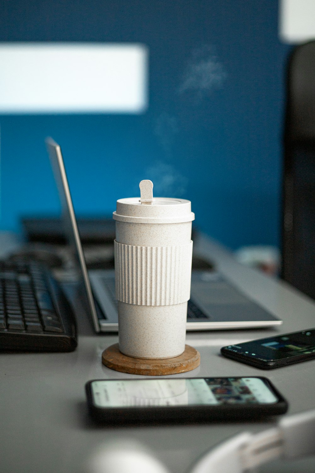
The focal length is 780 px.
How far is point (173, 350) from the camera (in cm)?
75.4
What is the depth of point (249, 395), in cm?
66.9
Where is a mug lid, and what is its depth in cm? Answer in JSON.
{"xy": [152, 208], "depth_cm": 72.2}
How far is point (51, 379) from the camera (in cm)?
74.2
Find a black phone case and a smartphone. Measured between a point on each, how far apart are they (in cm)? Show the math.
Black phone case: pixel (184, 411), depth: about 64.6 cm
Smartphone: pixel (183, 399), depth: about 66.1 cm
Offset across the image: about 0.7 cm
Depth offset = 66.1 - 64.6 = 1.5 cm
Total distance = sqrt(offset across the image^2 + depth offset^2) = sqrt(0.7^2 + 1.5^2) = 1.7 cm
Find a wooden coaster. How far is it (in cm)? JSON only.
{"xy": [151, 365], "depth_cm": 73.3}
